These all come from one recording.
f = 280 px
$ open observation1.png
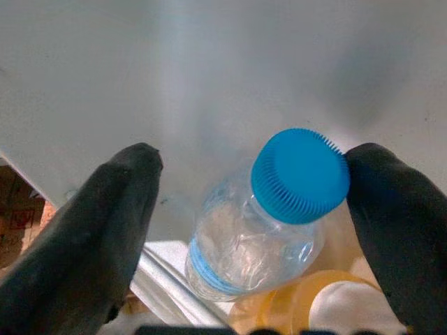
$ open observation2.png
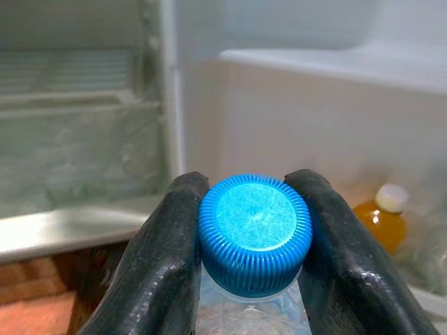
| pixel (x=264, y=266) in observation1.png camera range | 11.0 centimeters |
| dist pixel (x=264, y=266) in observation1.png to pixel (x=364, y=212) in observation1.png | 4.5 centimeters |
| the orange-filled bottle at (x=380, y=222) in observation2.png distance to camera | 30.3 centimeters |
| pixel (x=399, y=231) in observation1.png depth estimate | 7.0 centimeters |
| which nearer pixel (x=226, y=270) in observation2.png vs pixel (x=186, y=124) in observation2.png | pixel (x=226, y=270) in observation2.png |
